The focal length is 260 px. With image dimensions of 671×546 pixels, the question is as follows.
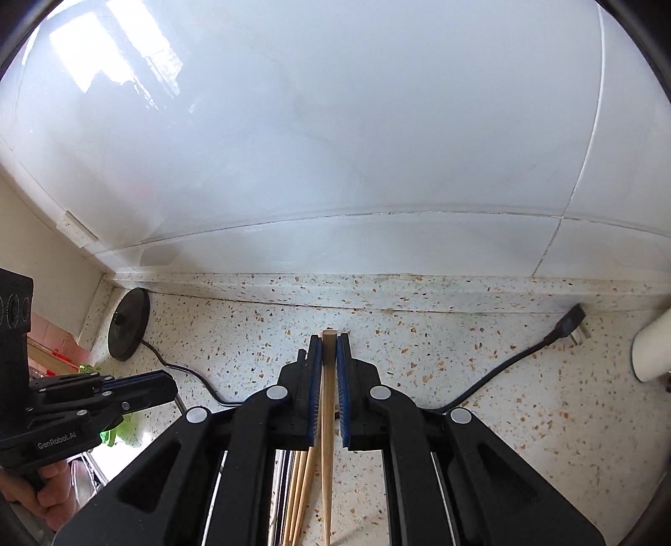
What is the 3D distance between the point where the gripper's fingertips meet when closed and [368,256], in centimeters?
10.6

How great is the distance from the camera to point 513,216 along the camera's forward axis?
0.444ft

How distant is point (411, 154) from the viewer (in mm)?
121

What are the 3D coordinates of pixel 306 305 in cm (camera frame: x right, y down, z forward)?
(-2.9, 2.7, 29.2)

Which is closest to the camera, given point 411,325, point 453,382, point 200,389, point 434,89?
point 434,89

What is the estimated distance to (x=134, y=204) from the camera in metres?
0.20

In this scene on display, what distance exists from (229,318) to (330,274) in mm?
163

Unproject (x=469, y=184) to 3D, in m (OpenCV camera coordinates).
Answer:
(0.079, -0.056, 0.127)

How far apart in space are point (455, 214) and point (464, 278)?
0.08 metres

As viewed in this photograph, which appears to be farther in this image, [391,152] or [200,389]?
[200,389]

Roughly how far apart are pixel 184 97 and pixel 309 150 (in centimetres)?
8.3

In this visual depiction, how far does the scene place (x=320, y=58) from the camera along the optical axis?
82 mm

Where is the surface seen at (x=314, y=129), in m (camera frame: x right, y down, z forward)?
(-0.009, -0.079, 0.118)

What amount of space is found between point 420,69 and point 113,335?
59.9 centimetres

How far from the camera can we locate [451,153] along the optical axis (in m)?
0.11

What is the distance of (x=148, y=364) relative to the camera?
13.09 inches

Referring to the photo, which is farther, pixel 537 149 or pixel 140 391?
pixel 140 391

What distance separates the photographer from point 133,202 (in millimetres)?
197

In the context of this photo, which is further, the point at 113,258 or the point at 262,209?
the point at 113,258

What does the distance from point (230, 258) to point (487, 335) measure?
0.28 meters

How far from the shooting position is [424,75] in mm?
81

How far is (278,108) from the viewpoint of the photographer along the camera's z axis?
4.28 inches

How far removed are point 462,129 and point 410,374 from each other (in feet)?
0.67

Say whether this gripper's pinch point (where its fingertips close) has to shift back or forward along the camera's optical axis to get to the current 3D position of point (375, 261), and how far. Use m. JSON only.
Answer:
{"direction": "forward", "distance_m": 0.089}

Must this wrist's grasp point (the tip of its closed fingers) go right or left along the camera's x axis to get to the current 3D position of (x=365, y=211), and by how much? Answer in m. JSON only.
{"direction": "right", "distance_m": 0.022}

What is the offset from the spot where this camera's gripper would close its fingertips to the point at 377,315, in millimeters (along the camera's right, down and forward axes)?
(46, -1, 134)

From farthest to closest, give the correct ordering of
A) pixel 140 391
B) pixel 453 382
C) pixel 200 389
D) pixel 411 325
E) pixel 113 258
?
pixel 113 258
pixel 200 389
pixel 411 325
pixel 453 382
pixel 140 391
